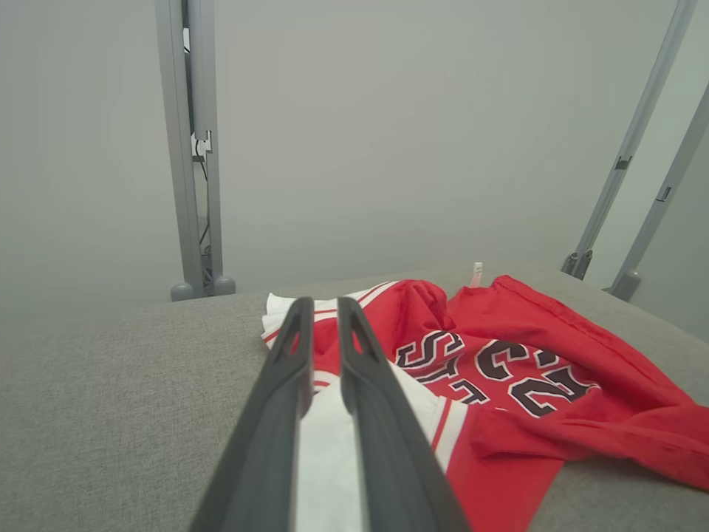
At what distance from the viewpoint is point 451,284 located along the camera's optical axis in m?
0.481

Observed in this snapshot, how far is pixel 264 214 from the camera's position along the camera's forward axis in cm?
64.2

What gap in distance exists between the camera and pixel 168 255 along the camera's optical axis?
58.9 centimetres

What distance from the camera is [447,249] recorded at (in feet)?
2.795

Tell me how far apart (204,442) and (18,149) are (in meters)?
0.493

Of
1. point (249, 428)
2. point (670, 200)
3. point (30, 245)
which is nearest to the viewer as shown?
point (249, 428)

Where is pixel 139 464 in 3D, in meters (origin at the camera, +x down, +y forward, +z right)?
(0.114, 0.193, -0.123)

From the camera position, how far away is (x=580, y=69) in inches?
30.35

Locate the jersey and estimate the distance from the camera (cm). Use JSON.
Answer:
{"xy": [523, 326], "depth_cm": 32.6}

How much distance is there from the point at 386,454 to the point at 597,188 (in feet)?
3.637

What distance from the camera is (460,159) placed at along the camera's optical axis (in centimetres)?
75.4

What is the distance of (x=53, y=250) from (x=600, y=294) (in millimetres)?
802

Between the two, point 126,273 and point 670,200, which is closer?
point 126,273

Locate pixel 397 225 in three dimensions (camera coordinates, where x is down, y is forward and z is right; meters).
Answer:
(-0.084, 0.766, 0.089)

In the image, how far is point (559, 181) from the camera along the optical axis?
892 millimetres

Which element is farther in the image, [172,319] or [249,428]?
[172,319]

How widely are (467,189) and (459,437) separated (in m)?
0.666

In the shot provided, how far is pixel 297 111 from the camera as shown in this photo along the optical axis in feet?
1.928
